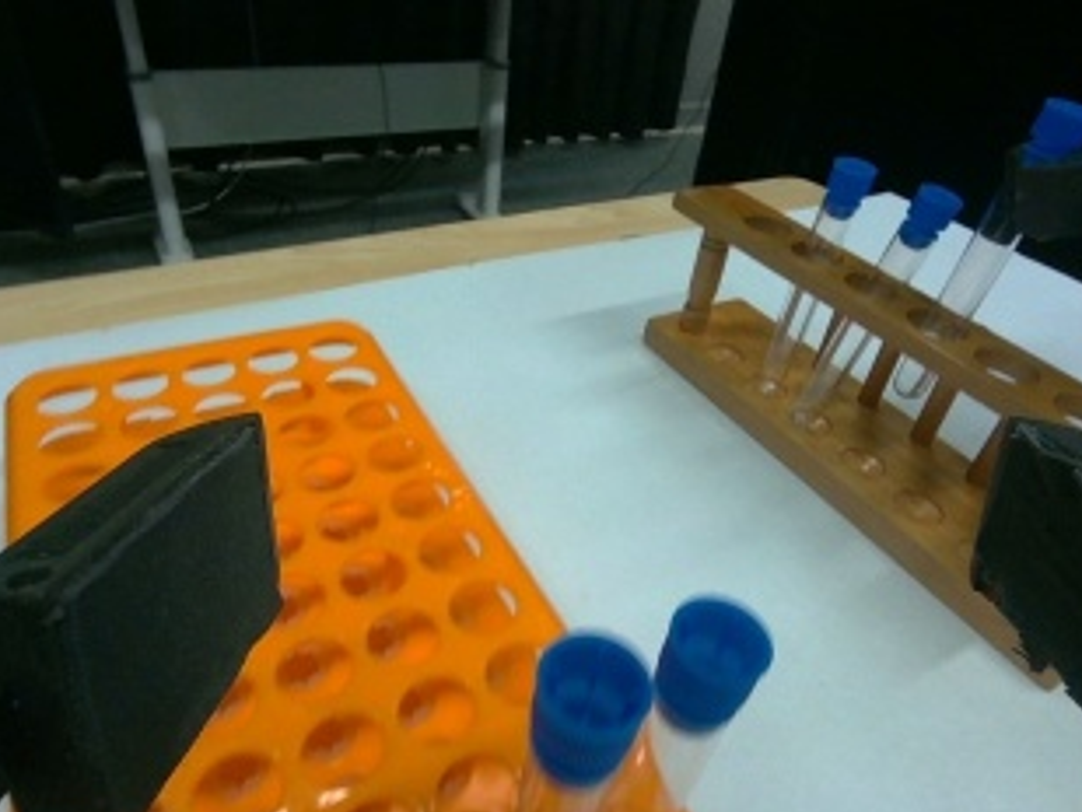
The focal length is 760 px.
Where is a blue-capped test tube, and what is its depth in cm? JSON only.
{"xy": [849, 183], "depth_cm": 29.0}
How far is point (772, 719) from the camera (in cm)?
24.1
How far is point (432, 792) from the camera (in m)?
0.16
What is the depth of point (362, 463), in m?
0.24
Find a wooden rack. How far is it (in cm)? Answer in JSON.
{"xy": [870, 453], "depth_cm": 33.2}
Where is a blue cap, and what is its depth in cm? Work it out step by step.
Position in the image: (716, 649)
Edges: (679, 725), (739, 606)
Apparent size = √((739 − 679)² + (725 − 606)²) = 133 px
Actual size ≈ 2.1 cm
Depth = focal length × actual size ÷ apparent size = 760 × 2.1 ÷ 133 = 12.0 cm
